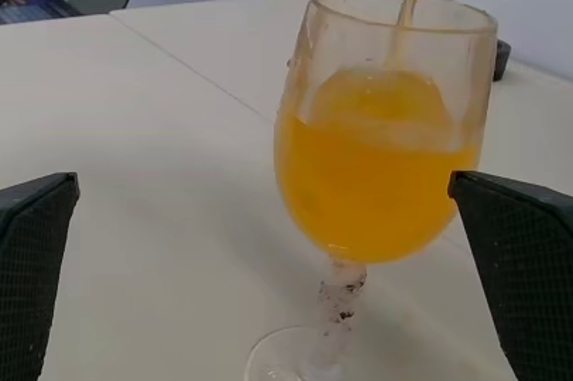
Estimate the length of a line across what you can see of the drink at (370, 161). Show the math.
Real size ≈ 6.6 cm
Edges: (298, 225), (442, 98)
Size in pixels = sqrt((442 - 298)^2 + (225 - 98)^2) = 192 px
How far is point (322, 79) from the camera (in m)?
0.181
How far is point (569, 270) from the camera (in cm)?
7.2
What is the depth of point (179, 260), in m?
0.317
